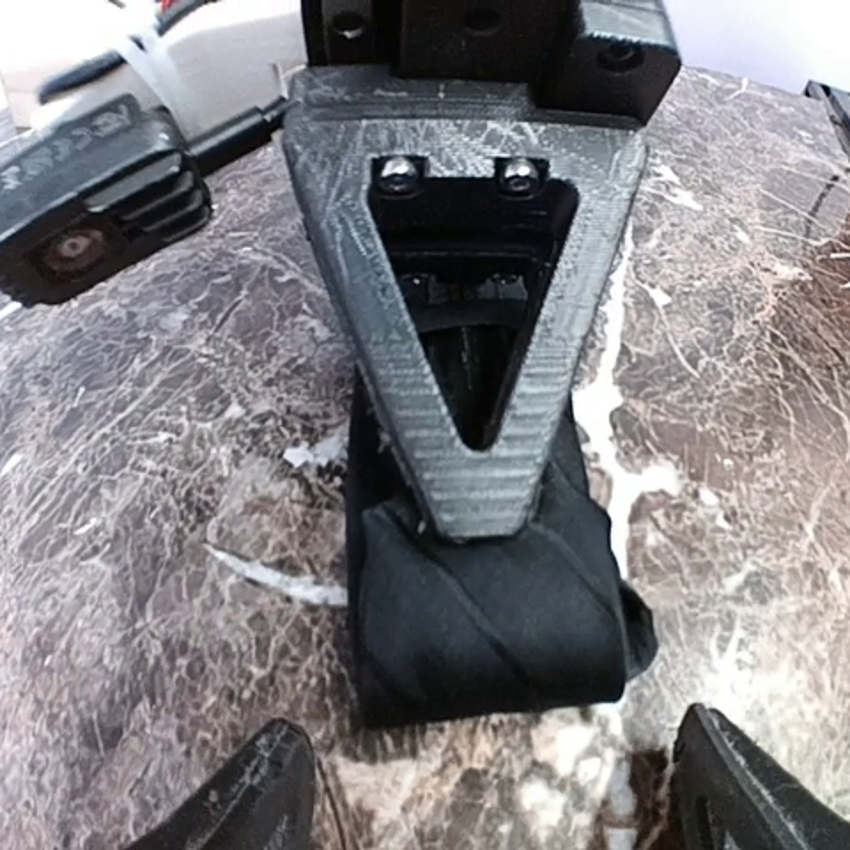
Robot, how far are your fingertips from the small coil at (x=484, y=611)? 2.6 cm
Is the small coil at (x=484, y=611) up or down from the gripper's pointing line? up
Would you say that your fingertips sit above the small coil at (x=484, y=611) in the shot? no
